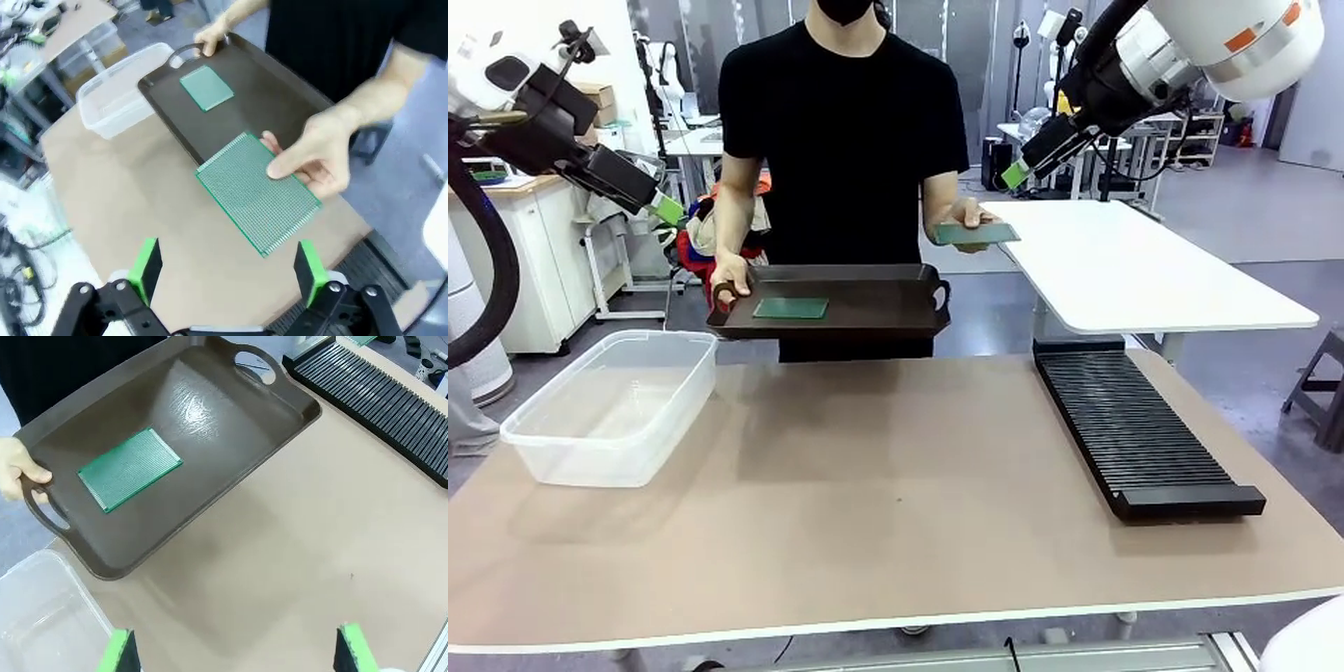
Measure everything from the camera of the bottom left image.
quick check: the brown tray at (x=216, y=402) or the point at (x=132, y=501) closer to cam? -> The point at (x=132, y=501).
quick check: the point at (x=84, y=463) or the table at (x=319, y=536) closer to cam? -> The point at (x=84, y=463).
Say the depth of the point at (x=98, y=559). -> Roughly 44.8 cm.
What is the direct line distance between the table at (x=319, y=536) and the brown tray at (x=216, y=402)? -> Roughly 27.8 cm.
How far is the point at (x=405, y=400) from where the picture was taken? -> Roughly 77.0 cm.
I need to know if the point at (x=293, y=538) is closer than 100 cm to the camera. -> Yep.
